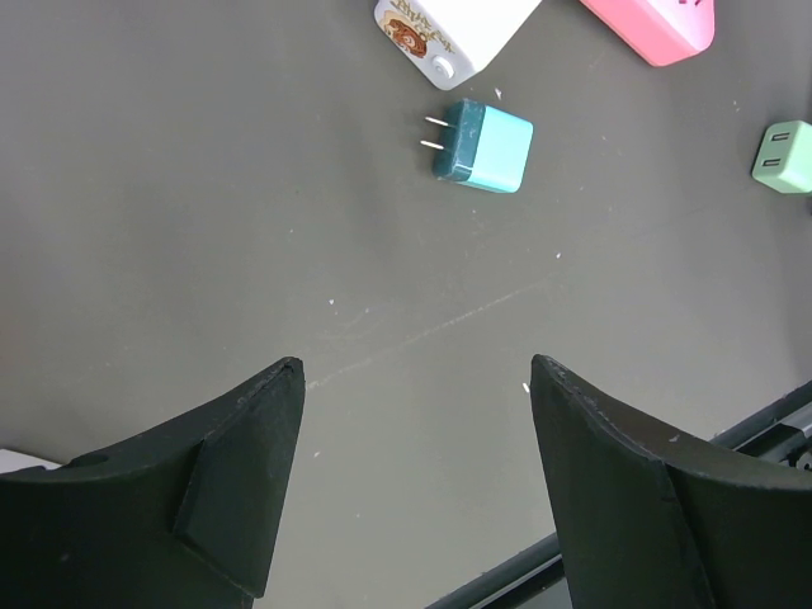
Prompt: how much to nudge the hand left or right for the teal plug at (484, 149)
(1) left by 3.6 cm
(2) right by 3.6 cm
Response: (2)

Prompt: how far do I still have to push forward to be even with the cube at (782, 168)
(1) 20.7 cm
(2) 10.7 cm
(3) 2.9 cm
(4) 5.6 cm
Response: (1)

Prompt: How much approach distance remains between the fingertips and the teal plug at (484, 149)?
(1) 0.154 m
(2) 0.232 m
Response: (1)

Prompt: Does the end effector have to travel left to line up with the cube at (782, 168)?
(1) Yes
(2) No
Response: (2)

